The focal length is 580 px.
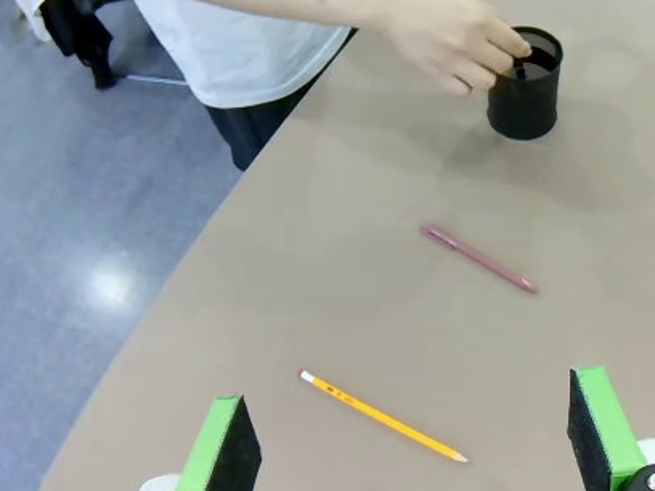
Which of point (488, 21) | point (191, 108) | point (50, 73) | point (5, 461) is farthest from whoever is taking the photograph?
point (50, 73)

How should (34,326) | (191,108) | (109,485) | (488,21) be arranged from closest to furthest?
(488,21), (109,485), (34,326), (191,108)

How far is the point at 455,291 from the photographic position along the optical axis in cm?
56.6

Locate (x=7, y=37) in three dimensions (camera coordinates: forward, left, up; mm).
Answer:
(2996, 1967, 1216)

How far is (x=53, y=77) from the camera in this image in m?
2.599

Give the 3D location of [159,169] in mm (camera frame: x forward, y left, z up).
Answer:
(2093, 627, 277)

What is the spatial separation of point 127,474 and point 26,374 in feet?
5.049

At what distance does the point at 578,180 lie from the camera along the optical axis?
0.586 meters

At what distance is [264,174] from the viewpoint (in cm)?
69.5

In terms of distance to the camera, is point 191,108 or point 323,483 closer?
point 323,483

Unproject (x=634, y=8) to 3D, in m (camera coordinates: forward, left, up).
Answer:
(0.679, -0.417, 0.331)

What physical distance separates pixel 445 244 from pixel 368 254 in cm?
8.1

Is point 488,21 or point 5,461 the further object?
point 5,461

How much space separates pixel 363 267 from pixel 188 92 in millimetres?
1883

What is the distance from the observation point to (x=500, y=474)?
0.473 metres

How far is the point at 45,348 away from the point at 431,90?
1.706 m

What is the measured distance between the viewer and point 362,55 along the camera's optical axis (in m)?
0.749

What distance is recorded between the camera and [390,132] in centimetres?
67.8

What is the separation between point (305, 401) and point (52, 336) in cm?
163.5

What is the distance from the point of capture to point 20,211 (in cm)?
221.0

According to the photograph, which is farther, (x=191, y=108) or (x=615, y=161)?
(x=191, y=108)

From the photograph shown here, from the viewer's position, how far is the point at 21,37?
115.14 inches

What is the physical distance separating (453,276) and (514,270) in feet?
0.203
